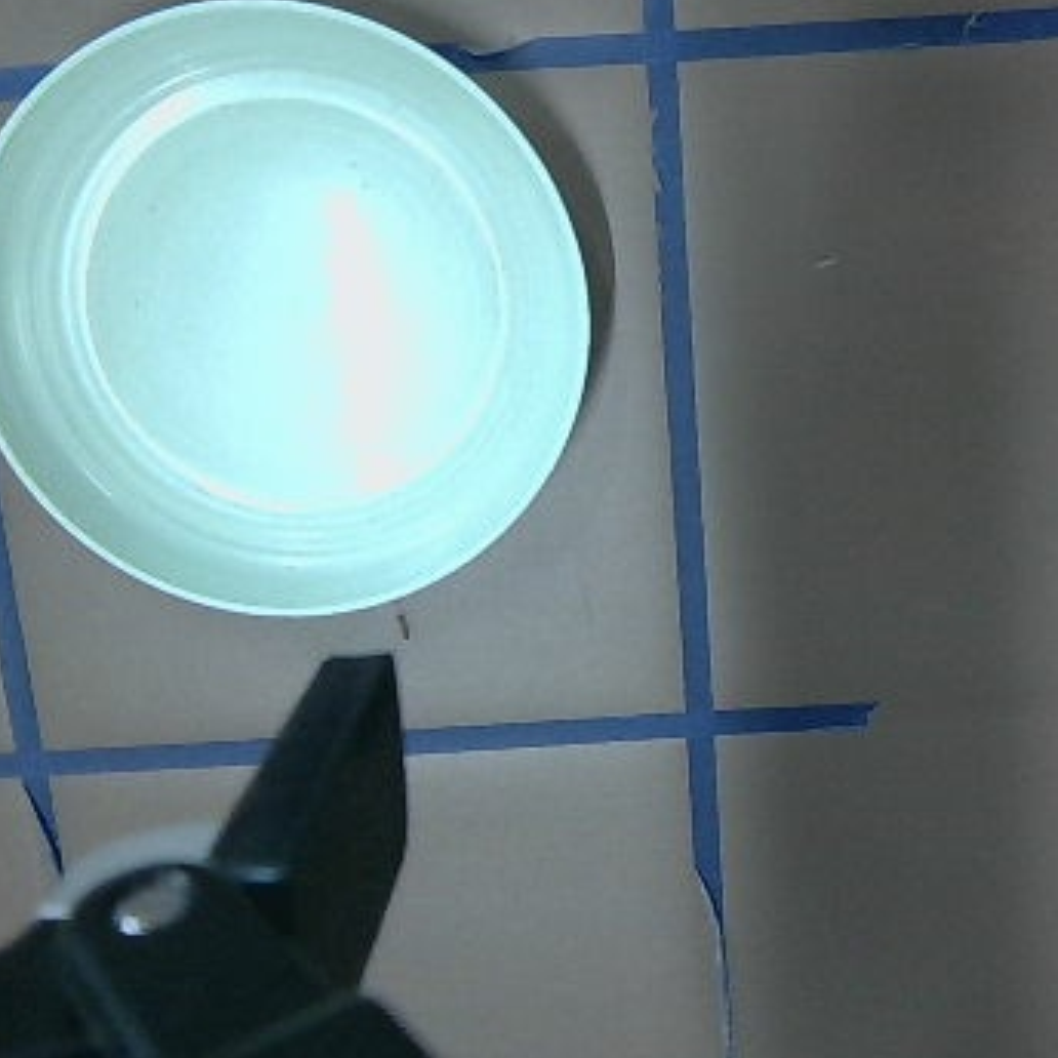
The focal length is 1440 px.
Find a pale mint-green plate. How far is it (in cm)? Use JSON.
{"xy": [275, 312], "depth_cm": 47.1}
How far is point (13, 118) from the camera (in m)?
0.438
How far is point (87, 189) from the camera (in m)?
0.457
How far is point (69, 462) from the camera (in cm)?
47.2
